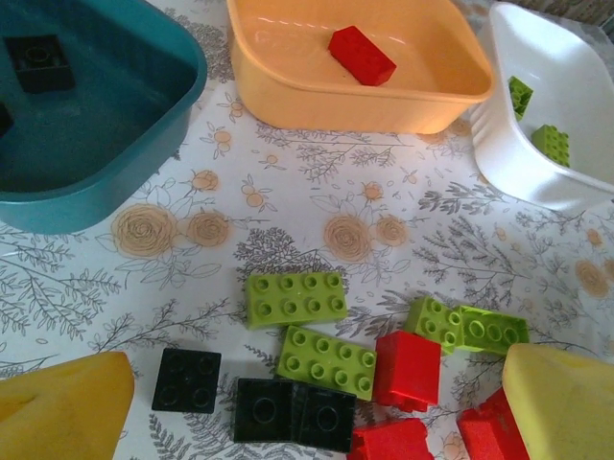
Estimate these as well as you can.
In the image, which vertical direction moves the gripper away from the dark teal tray seen at 82,146? Down
Considering only straight-line distance, is the green brick seen at 317,358 within 6.5 centimeters of the gripper's fingertips? Nope
Which is farther from the fingertips of the gripper in this image, the lime green lego seen at 549,139 or the orange tray seen at 293,85? The lime green lego
what side of the gripper is the dark teal tray seen at 82,146 on, horizontally speaking, in this image? Left
With the lime green lego seen at 549,139 as the destination, does the dark teal tray seen at 82,146 travel closer to the camera or farther from the camera? Farther
